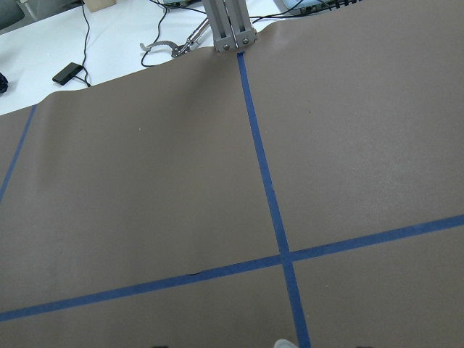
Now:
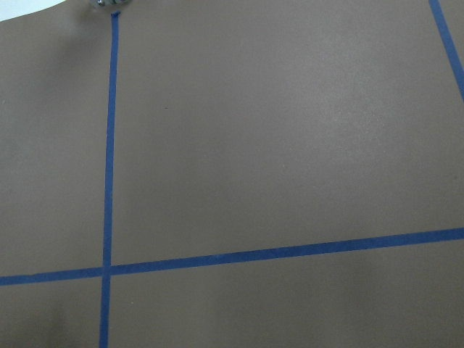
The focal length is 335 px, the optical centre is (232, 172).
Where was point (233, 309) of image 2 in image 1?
[455, 275]
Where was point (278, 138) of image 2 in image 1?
[438, 117]
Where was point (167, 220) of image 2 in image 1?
[342, 201]
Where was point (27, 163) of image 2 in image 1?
[173, 173]
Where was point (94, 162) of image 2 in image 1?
[246, 162]
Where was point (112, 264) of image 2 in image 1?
[290, 250]
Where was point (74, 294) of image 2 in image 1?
[252, 286]
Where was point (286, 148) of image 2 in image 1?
[451, 123]
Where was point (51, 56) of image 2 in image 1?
[183, 90]
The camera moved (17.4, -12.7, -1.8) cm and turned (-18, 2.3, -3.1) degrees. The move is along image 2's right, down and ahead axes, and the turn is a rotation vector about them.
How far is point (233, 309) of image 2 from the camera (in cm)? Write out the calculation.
Same point in image 1: (455, 275)
Lens distortion: small
Without the rotation = (455, 275) rotated by (18, -2.3, 3.1) degrees = (423, 176)
Shift in x = 423 - 233 = 190 px
Pixels from centre = 423 - 232 = 191 px
Depth = (focal length * move right - pixels from centre * move ahead) / shift = (335 * 17.4 - 191 * (-1.8)) / 190 = (5829 - (-343.8)) / 190 = 6172.8 / 190 = 32.5 cm
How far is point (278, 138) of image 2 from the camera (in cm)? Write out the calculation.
Same point in image 1: (438, 117)
Lens distortion: small
Without the rotation = (438, 117) rotated by (18, -2.3, 3.1) degrees = (446, 14)
Shift in x = 446 - 278 = 168 px
Pixels from centre = 446 - 232 = 214 px
Depth = (focal length * move right - pixels from centre * move ahead) / shift = (335 * 17.4 - 214 * (-1.8)) / 168 = (5829 - (-385.2)) / 168 = 6214.2 / 168 = 37.0 cm
